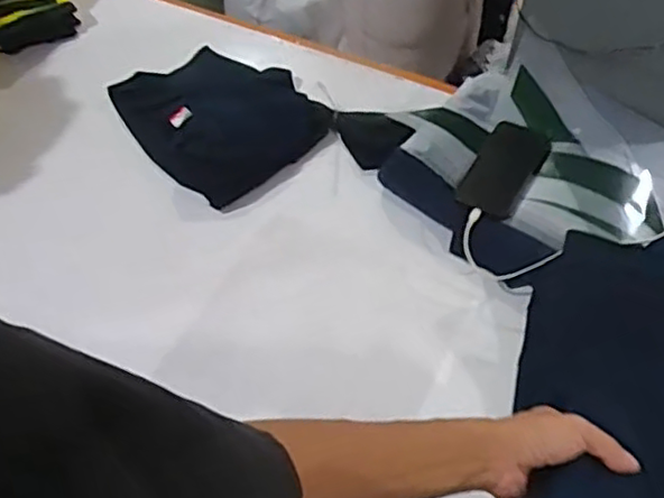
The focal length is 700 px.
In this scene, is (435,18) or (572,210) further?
(435,18)

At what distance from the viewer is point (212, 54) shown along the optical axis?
3.856ft

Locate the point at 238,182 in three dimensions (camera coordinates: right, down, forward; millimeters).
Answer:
(-138, -99, 1037)

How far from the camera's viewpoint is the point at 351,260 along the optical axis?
0.938 m

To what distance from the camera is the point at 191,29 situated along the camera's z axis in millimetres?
1209

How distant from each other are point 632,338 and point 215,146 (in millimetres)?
635

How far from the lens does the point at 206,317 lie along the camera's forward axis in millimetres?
888

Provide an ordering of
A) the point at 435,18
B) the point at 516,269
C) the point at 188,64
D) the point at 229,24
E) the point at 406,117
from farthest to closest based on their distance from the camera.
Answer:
the point at 435,18
the point at 229,24
the point at 188,64
the point at 406,117
the point at 516,269

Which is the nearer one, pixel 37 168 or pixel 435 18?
pixel 37 168

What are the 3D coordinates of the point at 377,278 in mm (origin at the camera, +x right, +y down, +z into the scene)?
(60, 39, 922)

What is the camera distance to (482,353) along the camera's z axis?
869 millimetres

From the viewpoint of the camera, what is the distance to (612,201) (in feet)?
3.080

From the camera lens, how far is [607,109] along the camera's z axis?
1.038 metres

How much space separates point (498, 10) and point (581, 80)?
146.4 centimetres

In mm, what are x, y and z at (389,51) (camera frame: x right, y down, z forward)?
(152, -520, 1826)

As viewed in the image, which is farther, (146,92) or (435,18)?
(435,18)

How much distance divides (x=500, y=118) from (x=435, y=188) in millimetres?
181

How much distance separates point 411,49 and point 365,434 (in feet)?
4.760

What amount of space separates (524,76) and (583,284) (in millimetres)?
345

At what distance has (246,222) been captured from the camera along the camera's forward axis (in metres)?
0.986

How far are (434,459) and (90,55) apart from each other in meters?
0.946

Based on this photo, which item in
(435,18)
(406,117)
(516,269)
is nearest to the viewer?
(516,269)

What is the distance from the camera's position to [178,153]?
1.042 m
